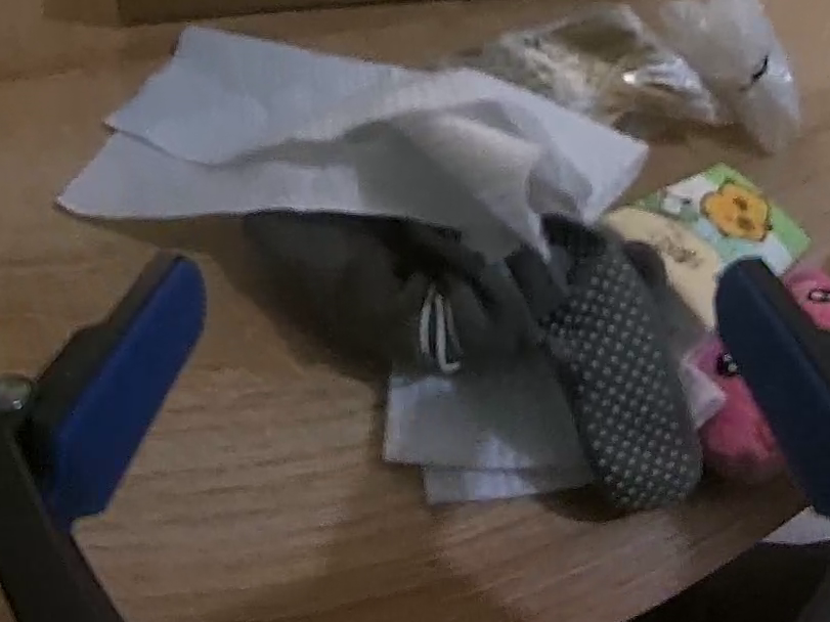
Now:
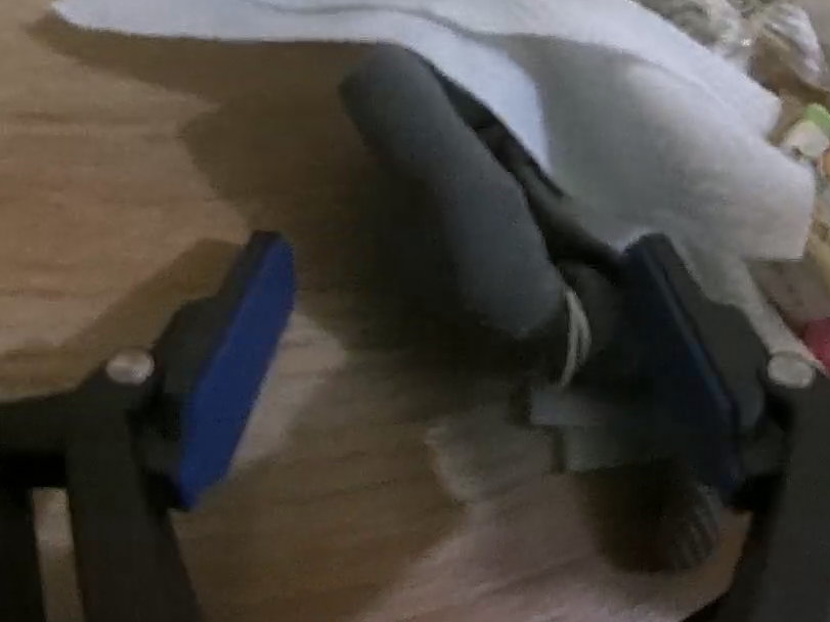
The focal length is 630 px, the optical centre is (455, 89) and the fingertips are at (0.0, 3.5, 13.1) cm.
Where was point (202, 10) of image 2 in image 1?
[160, 178]
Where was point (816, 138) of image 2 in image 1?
[700, 185]
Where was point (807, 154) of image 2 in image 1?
[684, 198]
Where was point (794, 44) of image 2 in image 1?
[672, 89]
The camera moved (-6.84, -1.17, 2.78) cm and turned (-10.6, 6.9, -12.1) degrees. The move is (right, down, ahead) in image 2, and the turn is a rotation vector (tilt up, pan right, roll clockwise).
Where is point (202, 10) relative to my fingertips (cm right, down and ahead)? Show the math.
Same point in image 1: (160, 178)
Lens distortion: too large to triangulate
Estimated depth ≈ 15.6 cm
Right of the camera ≈ -6.7 cm
Down from the camera ≈ -2.1 cm
From the fingertips = (right, down, depth) - fingertips = (-6.7, -2.1, 15.6) - (0.0, 3.5, 13.1) = (-6.7, -5.6, 2.5) cm
Would the fingertips close on that exact spot? no
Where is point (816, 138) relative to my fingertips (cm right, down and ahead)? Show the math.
Same point in image 1: (700, 185)
Lens distortion: too large to triangulate
Estimated depth ≈ 17.6 cm
Right of the camera ≈ 11.5 cm
Down from the camera ≈ 1.6 cm
From the fingertips = (right, down, depth) - fingertips = (11.5, 1.6, 17.6) - (0.0, 3.5, 13.1) = (11.5, -1.9, 4.5) cm
Would the fingertips close on that exact spot? no
